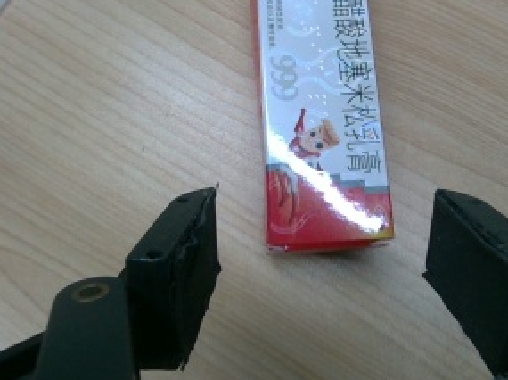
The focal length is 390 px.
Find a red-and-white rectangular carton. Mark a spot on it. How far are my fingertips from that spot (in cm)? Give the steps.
Where the fingertips would meet: at (320, 220), depth ≈ 11.2 cm
Red-and-white rectangular carton: at (328, 186), depth ≈ 12.4 cm
Ahead = object depth − fingertip depth = 12.4 − 11.2 = 1.2 cm
Right of the fingertips ≈ 0.4 cm
Down from the fingertips ≈ -1.0 cm
Distance = √(ahead² + right² + down²) = √(1.2² + 0.4² + (-1.0)²) = 1.6 cm
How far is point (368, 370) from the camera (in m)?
0.137
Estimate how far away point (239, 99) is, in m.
0.157
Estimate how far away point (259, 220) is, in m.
0.147
